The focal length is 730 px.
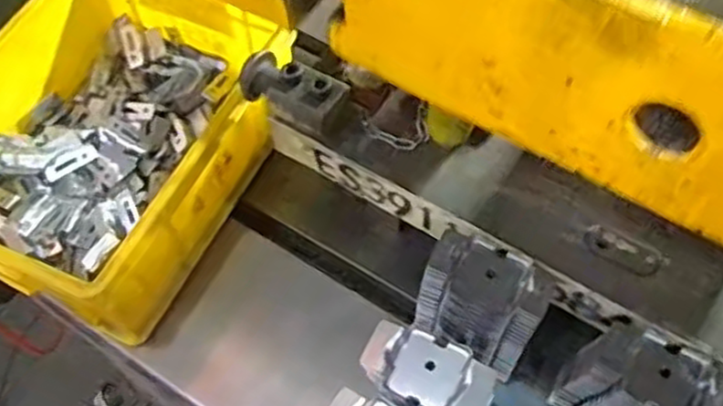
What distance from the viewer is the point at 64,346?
5.747ft

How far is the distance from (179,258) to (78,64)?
27.2 centimetres

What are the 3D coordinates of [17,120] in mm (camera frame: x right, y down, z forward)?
(-359, -86, 759)

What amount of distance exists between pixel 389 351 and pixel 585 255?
17.6 centimetres

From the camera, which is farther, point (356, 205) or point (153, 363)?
point (356, 205)

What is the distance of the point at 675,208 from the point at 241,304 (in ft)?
1.60

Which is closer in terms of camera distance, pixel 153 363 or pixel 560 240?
pixel 560 240

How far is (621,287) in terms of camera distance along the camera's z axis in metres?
0.56

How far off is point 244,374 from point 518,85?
0.48 meters

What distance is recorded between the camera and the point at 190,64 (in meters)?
0.80

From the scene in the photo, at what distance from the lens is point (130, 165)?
0.73 meters

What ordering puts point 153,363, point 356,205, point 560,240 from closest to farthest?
1. point 560,240
2. point 153,363
3. point 356,205

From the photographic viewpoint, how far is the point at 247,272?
702mm

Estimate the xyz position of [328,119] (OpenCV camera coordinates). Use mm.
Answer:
(-28, -71, 624)

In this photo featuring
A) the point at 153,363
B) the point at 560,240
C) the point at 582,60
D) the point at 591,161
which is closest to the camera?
the point at 582,60

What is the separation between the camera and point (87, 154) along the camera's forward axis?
722 millimetres

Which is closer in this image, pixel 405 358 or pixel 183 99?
pixel 405 358

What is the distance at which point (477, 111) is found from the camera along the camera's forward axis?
29.3cm

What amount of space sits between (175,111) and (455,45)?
549mm

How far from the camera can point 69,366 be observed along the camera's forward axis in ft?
5.79

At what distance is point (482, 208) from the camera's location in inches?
23.84

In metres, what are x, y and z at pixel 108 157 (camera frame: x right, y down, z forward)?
(-0.254, -0.046, 0.729)

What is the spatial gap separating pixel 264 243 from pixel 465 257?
235 mm
